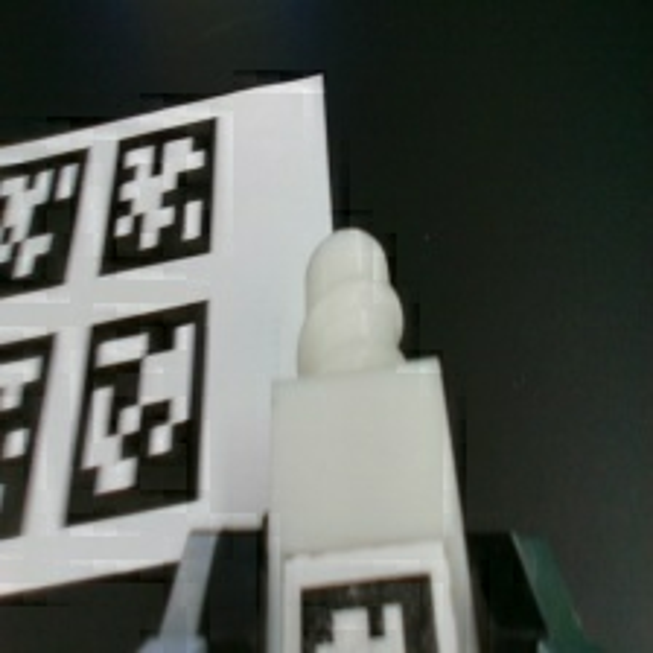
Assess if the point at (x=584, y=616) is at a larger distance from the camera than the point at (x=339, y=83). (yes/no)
no
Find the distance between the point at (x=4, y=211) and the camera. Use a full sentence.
Looking through the camera, the point at (x=4, y=211) is about 0.210 m away.
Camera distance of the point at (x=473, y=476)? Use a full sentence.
The point at (x=473, y=476) lies at roughly 0.146 m from the camera.
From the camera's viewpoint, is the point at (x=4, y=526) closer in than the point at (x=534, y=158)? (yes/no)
yes
